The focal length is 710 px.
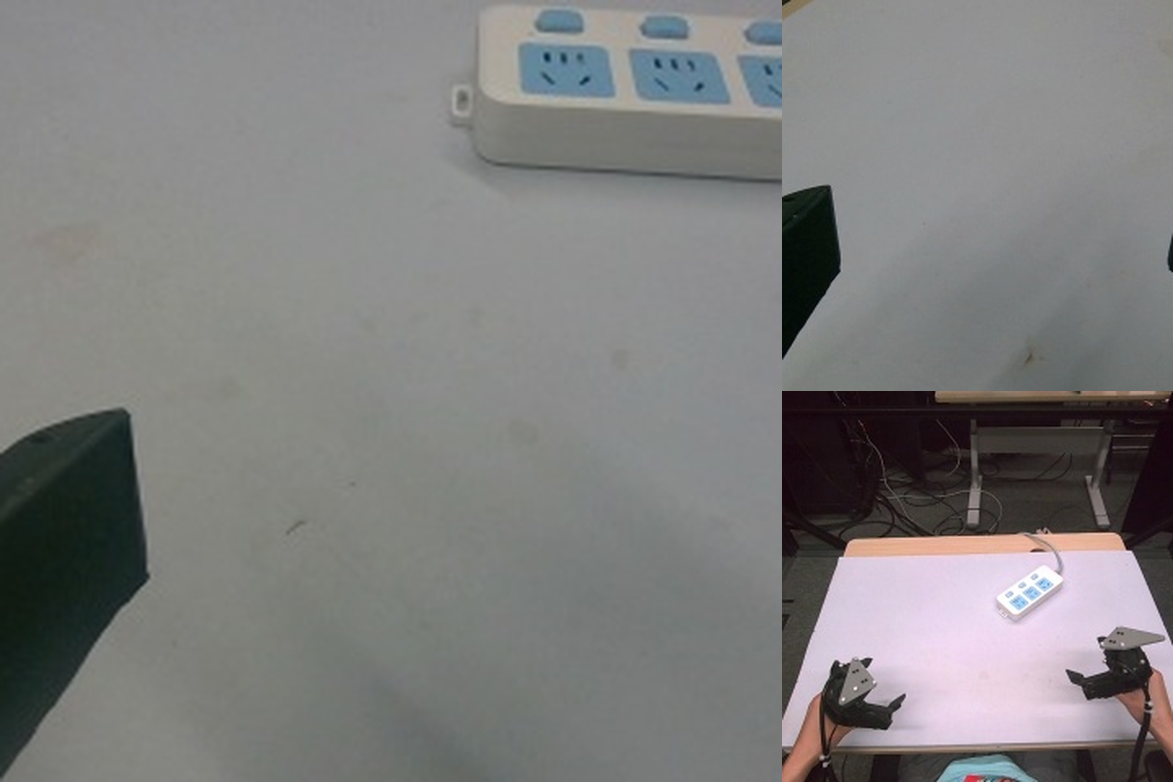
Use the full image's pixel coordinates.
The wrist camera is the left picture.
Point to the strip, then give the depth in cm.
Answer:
[692,89], 25.3 cm

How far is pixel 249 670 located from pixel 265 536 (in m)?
0.034

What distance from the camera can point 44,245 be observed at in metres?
0.248

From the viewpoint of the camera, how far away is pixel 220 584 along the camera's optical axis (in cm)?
18.1

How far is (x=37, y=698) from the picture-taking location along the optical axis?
0.238ft

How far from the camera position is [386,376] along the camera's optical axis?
0.217 meters

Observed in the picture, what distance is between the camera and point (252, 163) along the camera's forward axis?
274mm

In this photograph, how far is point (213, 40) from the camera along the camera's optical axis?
0.322m

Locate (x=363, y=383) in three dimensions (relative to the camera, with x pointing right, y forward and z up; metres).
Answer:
(-0.008, 0.216, 0.002)

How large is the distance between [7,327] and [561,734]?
200mm

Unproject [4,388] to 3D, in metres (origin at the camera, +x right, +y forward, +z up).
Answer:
(-0.115, 0.215, 0.000)

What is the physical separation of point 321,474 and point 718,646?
0.365 ft

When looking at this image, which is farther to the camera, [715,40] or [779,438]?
[715,40]

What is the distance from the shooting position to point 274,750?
0.523 ft

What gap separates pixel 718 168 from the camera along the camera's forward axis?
26.3 cm

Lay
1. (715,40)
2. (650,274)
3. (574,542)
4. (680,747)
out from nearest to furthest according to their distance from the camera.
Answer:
1. (680,747)
2. (574,542)
3. (650,274)
4. (715,40)

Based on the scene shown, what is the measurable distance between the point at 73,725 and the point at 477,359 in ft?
0.470

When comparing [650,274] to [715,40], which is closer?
[650,274]
